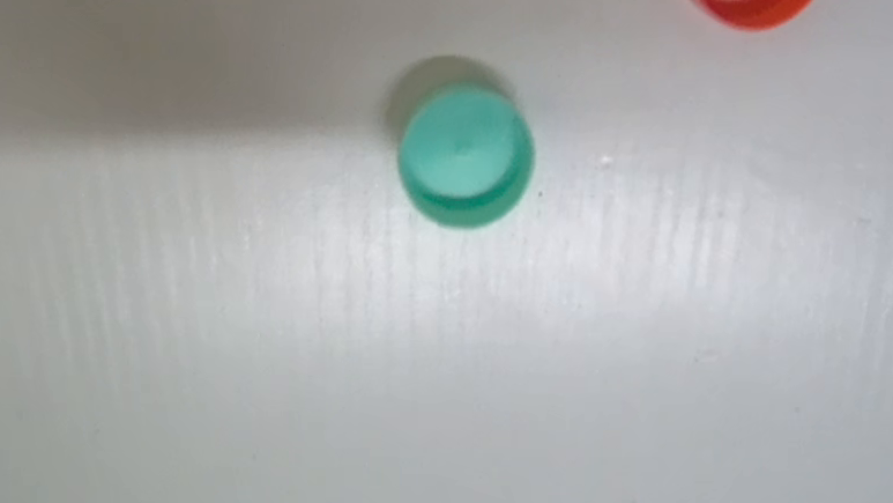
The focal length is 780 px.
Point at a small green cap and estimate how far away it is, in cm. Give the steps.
Position in the image: (463, 146)
Edges: (466, 84), (466, 227)
Apparent size = 227 - 84 = 143 px
True size ≈ 2.7 cm
Depth = focal length * true size / apparent size = 780 * 2.7 / 143 = 14.7 cm
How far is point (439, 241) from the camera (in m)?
0.16
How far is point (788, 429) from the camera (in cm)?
18.0
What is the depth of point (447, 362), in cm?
16.9
